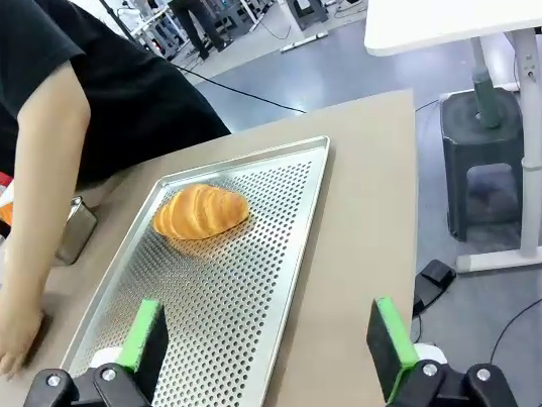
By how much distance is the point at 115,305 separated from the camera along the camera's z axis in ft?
1.42

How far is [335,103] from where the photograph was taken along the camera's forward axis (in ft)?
7.29

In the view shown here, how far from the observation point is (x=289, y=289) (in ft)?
1.03

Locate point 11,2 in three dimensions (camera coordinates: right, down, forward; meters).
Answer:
(-0.360, -0.280, 0.360)

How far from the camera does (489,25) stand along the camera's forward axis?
440 mm

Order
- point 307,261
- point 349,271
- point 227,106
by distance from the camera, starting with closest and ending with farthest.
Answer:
point 349,271 → point 307,261 → point 227,106

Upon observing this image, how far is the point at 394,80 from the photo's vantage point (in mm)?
2060

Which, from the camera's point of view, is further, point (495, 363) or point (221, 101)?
point (221, 101)

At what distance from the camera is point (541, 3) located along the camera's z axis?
1.347 ft

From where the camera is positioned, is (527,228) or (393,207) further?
(527,228)

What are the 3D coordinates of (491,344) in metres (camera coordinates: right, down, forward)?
(0.631, 0.404, 0.861)

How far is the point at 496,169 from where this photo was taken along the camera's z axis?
1.26m

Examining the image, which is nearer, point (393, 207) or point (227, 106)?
point (393, 207)

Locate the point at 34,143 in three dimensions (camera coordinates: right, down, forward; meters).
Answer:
(-0.301, -0.076, 0.395)

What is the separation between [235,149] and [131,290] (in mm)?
252

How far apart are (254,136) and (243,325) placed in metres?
0.30

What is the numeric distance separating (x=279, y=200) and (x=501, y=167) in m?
1.24

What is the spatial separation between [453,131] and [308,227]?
2.764ft

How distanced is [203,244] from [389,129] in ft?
0.83

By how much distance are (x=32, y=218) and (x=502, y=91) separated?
4.033 ft

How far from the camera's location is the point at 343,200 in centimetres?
36.1

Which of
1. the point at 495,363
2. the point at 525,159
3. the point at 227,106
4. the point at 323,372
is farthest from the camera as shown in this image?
the point at 227,106

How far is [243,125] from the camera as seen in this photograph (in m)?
2.62
